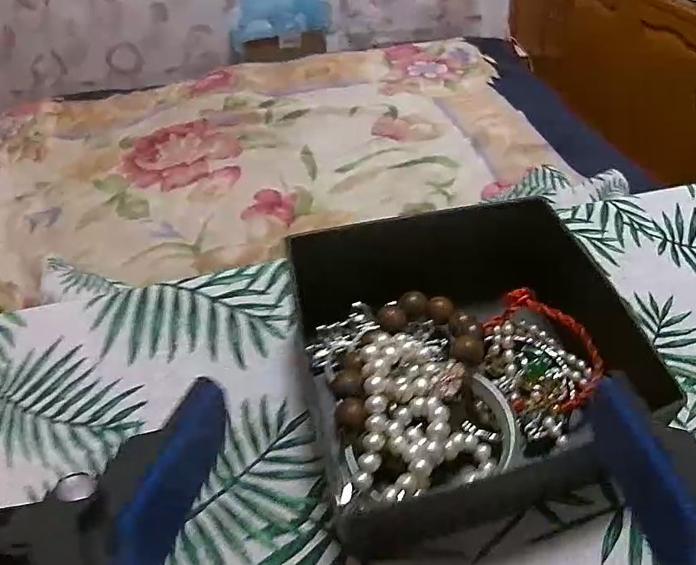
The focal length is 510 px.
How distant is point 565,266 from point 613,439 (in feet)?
0.468

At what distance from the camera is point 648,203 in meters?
0.321

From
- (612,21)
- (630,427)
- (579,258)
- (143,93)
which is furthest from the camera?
(612,21)

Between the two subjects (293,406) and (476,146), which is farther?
(476,146)

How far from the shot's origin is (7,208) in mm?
838

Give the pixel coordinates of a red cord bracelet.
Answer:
(567, 343)

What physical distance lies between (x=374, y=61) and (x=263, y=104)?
1.112 ft

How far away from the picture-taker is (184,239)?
2.528 ft

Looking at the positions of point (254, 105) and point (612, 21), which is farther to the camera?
point (612, 21)

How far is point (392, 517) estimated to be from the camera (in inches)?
5.73

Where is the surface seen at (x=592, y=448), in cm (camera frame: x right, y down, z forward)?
(7.8, 5.6, 14.9)

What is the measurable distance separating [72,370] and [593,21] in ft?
5.928

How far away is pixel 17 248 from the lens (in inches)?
29.92

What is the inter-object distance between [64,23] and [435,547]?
6.835ft

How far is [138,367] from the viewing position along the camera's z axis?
0.816 ft

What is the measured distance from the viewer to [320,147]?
964 mm

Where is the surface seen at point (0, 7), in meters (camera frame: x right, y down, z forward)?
(-1.387, -0.996, 1.431)

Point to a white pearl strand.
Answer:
[411, 409]

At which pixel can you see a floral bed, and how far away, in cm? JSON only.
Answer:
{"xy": [244, 150], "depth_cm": 97.5}

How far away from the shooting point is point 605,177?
768mm

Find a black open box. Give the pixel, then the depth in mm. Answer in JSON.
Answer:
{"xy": [453, 243], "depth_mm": 239}
